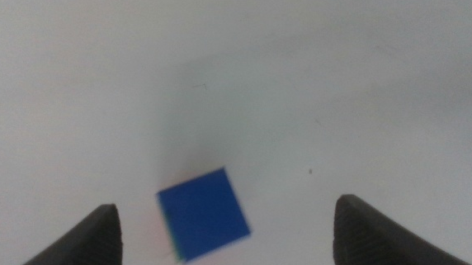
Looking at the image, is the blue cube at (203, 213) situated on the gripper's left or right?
left
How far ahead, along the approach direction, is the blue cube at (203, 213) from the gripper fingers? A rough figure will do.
13 cm
